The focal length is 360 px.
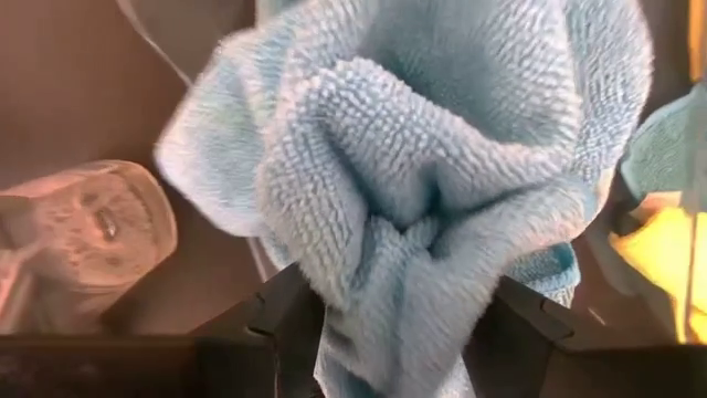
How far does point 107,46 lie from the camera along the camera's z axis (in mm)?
217

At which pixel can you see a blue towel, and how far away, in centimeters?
(420, 166), 7.6 centimeters

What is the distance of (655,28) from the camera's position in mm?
181

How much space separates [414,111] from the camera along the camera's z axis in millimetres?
74

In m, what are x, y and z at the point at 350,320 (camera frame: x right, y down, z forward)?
(-0.001, 0.026, 0.079)

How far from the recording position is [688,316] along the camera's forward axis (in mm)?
200

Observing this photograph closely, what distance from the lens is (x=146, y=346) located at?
1.36 inches

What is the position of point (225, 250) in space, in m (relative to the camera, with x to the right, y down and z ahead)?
(-0.093, 0.035, 0.257)

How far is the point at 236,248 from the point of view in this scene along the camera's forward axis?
0.836 ft

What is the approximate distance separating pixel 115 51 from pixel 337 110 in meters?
0.217

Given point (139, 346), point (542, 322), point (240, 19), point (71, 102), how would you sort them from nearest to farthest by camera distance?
1. point (139, 346)
2. point (542, 322)
3. point (240, 19)
4. point (71, 102)

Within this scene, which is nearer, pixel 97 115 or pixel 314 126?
pixel 314 126

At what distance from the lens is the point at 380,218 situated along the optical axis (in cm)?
8.2

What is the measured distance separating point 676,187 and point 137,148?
13.01 inches

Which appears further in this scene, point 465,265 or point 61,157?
point 61,157

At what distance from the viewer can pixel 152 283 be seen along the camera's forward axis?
0.275 metres

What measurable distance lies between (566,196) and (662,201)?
175 millimetres

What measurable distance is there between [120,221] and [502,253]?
22.9 cm
